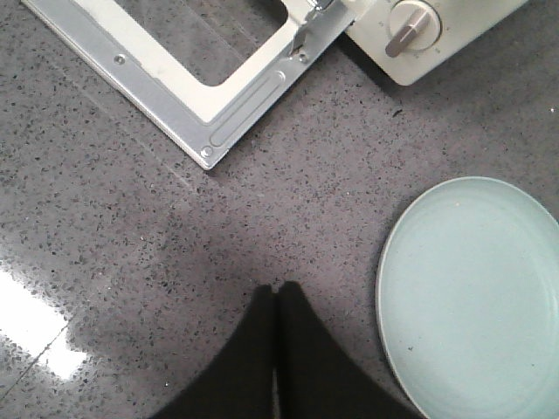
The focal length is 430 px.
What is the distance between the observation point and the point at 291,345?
3.29 inches

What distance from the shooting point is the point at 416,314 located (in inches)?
13.03

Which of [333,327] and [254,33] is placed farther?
[254,33]

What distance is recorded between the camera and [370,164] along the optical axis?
0.35 m

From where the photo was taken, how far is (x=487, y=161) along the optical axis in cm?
39.2

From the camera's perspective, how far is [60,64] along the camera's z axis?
0.936ft

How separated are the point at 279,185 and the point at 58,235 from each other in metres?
0.15

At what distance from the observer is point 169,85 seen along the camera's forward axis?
10.72 inches

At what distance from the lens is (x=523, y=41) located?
0.44 meters

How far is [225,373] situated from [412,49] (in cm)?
28.5

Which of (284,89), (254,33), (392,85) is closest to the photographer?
(284,89)

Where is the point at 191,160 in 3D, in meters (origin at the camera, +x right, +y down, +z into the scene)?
(-0.064, -0.028, 0.301)

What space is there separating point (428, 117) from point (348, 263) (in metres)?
0.15

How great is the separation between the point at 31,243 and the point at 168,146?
4.06 inches

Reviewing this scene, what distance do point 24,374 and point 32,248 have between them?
72 millimetres

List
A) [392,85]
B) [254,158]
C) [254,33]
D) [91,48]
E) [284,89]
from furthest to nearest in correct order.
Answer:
[392,85] > [254,33] > [254,158] > [284,89] > [91,48]

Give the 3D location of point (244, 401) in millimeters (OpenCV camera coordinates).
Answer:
(-6, 30, 65)

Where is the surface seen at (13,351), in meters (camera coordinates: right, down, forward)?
(-0.153, 0.086, 0.244)

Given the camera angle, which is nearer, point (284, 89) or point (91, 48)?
point (91, 48)

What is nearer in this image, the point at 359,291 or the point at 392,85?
the point at 359,291

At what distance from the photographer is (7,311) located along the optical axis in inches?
9.74

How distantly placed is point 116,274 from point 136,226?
3.2cm

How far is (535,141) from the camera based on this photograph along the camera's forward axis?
0.42 metres
